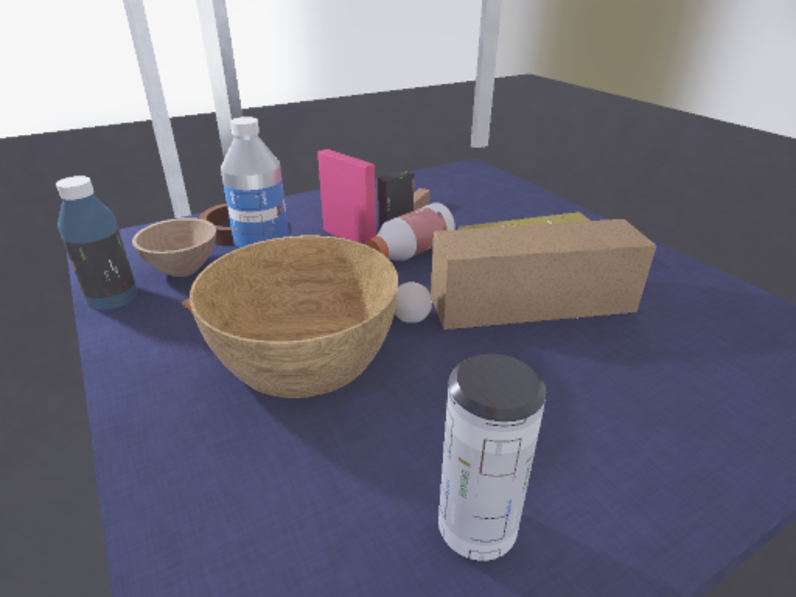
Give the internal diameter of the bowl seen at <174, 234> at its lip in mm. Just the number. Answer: 85
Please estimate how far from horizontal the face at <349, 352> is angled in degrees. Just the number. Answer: 79
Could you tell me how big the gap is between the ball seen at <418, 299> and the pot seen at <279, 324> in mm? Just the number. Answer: 15
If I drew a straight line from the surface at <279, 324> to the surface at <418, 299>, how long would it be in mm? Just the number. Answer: 149
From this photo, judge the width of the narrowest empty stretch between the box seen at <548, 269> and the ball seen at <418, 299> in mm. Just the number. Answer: 9
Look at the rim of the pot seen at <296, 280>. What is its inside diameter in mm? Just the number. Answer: 180
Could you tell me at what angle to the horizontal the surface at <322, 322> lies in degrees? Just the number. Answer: 0
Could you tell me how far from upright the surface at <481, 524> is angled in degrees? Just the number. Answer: 0
